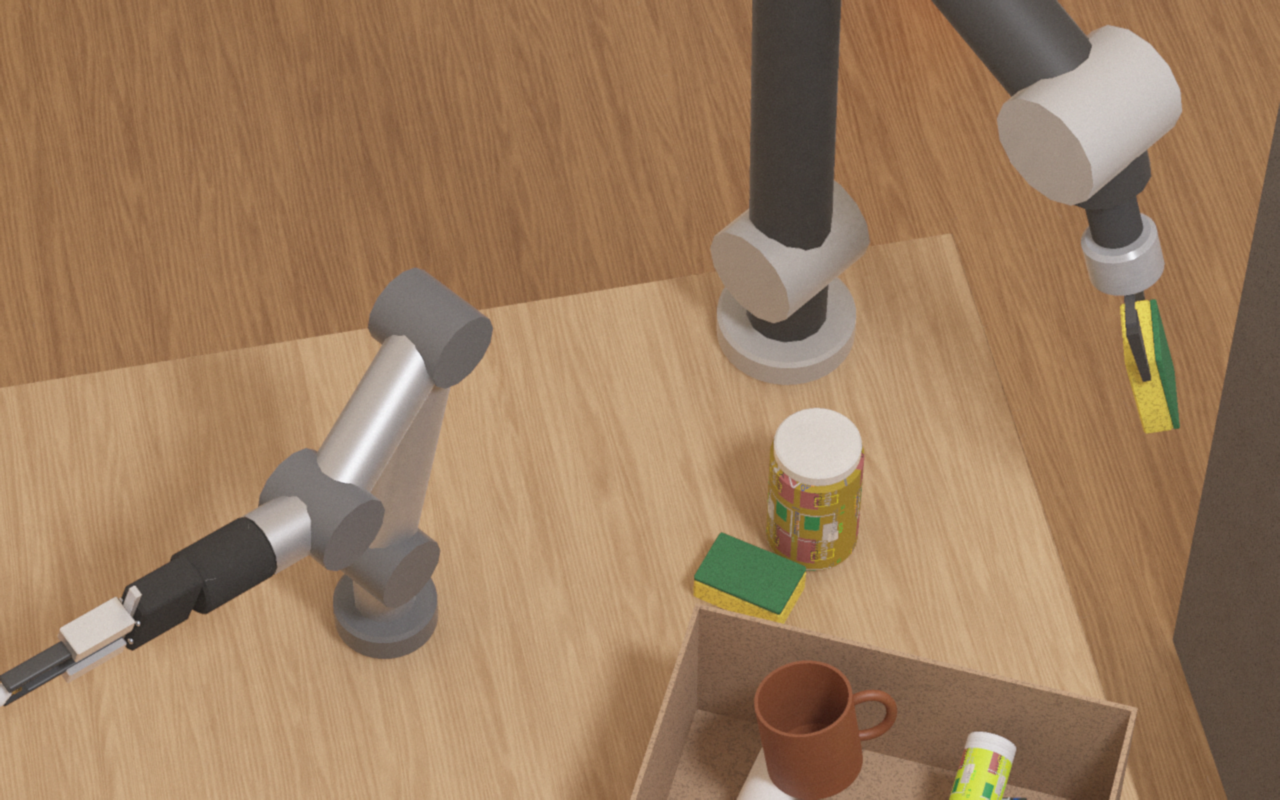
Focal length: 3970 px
**Question:** closer one? the spot at (1105, 669) / the mug near (814, 728)
[A] the mug near (814, 728)
[B] the spot at (1105, 669)
**Answer:** [A]

**Question:** closer to camera: the sponge near (749, 580) or the spot at (1142, 14)?
[A] the spot at (1142, 14)
[B] the sponge near (749, 580)
**Answer:** [B]

**Question:** Camera-to-spot at (252, 763) range?
[A] 103.8 ft
[B] 11.9 ft
[C] 50.4 ft
[D] 24.5 ft
**Answer:** [B]

**Question:** From where this photo was taken, how far away is the jar near (815, 488)?
[A] 1.1 ft
[B] 12.0 ft
[C] 2.5 ft
[D] 5.5 ft
**Answer:** [B]

**Question:** How far do you reckon the jar near (815, 488) is from the sponge near (749, 580)?
[A] 0.7 ft
[B] 0.4 ft
**Answer:** [B]

**Question:** Estimate the camera's range to the spot at (879, 785).
[A] 20.8 ft
[B] 11.8 ft
[C] 6.7 ft
[D] 3.8 ft
**Answer:** [B]

**Question:** Range to the spot at (971, 723)?
[A] 11.6 ft
[B] 5.4 ft
[C] 25.1 ft
**Answer:** [A]

